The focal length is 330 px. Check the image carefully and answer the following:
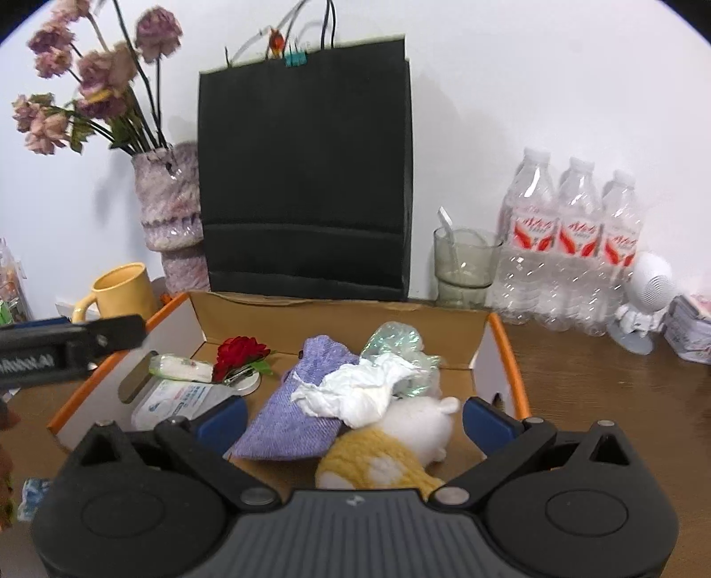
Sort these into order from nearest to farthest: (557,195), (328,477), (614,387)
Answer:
(328,477), (614,387), (557,195)

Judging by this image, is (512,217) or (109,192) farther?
(109,192)

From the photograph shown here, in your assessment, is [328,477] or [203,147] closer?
[328,477]

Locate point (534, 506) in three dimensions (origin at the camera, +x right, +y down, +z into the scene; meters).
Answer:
(0.033, 0.035, 0.048)

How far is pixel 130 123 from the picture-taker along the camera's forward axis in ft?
1.005

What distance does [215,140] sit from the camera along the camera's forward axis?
31.8cm

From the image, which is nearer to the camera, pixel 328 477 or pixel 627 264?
pixel 328 477

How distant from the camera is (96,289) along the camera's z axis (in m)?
0.376

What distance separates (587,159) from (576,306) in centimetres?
20.0

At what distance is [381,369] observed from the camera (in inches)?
8.56

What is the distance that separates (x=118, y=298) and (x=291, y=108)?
0.331 meters

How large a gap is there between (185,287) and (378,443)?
398 millimetres

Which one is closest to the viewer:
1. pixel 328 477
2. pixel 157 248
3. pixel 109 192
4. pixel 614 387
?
pixel 328 477

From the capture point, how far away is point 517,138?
331 millimetres

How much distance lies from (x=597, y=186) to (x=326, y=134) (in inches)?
13.73

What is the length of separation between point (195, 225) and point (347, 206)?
229mm

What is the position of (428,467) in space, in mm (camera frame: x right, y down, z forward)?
(54, 111, 228)

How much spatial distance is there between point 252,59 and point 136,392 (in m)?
0.450

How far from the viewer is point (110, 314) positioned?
372 millimetres

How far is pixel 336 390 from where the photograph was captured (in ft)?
0.660

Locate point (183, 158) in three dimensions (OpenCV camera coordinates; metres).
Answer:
(-0.228, -0.213, 0.355)

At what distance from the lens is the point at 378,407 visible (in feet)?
0.675

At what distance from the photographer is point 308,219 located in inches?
13.51
